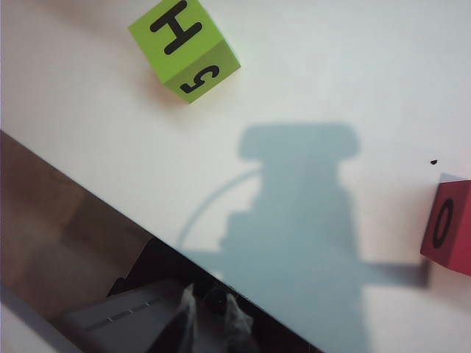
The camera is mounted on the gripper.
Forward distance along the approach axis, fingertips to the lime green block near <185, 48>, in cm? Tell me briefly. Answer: 17.1 cm along the approach axis.
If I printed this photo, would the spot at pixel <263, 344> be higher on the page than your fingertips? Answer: No.
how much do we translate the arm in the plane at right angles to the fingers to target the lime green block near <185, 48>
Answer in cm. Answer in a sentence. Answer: Translate 3.1 cm left and 3.7 cm up.
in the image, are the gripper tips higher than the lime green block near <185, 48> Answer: No.
